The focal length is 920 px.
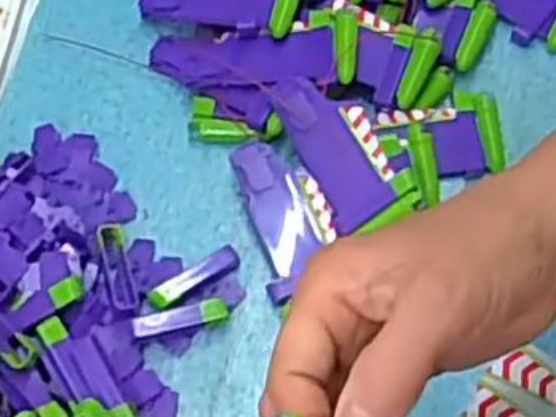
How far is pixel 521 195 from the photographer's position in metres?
0.313

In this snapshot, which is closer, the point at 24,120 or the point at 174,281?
the point at 174,281

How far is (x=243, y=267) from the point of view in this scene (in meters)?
0.453

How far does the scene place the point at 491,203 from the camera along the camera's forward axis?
311mm

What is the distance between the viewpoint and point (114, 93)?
1.619 ft

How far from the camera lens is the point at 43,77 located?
19.79 inches

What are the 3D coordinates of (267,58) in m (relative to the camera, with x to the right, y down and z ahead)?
(-0.005, -0.076, 0.467)

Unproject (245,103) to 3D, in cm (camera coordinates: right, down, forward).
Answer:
(-1.6, -5.4, 46.8)

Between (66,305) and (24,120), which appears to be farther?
(24,120)

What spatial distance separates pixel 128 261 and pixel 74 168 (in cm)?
5.7

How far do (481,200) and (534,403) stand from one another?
142 mm

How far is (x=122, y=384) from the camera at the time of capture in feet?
1.376

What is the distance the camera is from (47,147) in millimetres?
475

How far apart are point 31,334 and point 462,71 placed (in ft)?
0.832

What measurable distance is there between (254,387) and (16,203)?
0.142 metres

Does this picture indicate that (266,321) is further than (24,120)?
No

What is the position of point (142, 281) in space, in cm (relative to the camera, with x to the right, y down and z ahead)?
(-6.4, 3.5, 44.4)

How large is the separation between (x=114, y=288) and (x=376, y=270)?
0.179 meters

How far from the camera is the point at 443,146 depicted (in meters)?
0.465

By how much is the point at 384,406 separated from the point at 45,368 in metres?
0.187

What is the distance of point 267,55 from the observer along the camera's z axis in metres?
0.468
